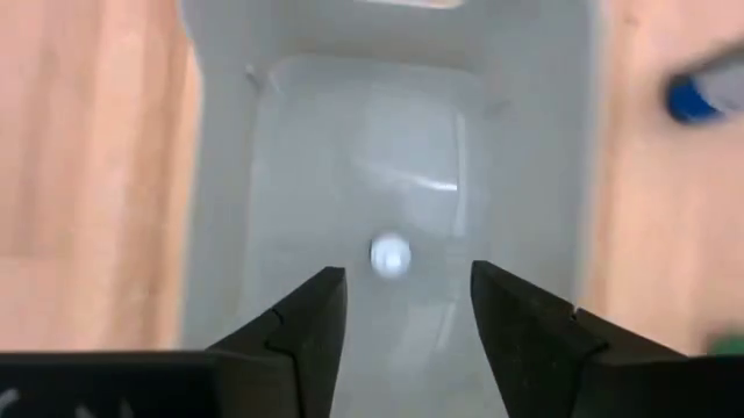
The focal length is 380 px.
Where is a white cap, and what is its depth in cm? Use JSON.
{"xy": [391, 249], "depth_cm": 15.3}
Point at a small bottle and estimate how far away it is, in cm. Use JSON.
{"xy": [706, 91], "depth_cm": 17.6}
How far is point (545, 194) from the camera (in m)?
0.20
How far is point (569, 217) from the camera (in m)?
0.20
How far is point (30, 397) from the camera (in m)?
0.04
